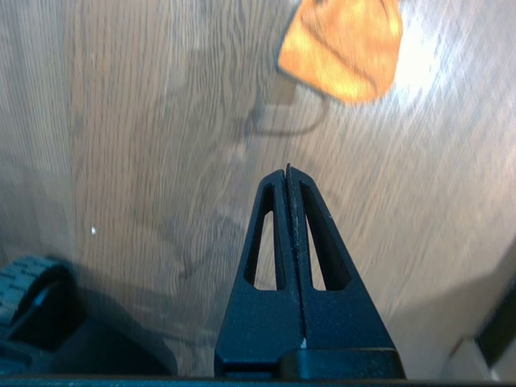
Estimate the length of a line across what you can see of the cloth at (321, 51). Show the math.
True size ~ 12.7 cm
Endpoints: (279, 51), (399, 51)
Size in the image = 399 - 279 = 120 px
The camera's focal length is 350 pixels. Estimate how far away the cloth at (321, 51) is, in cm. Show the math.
Depth = focal length * true size / size in the image = 350 * 12.7 / 120 = 37.0 cm
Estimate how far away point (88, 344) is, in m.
0.492
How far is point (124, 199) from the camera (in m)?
0.495
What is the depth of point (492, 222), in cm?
44.6
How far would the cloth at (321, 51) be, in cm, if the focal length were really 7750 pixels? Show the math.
Depth = focal length * true size / size in the image = 7750 * 12.7 / 120 = 820.2 cm
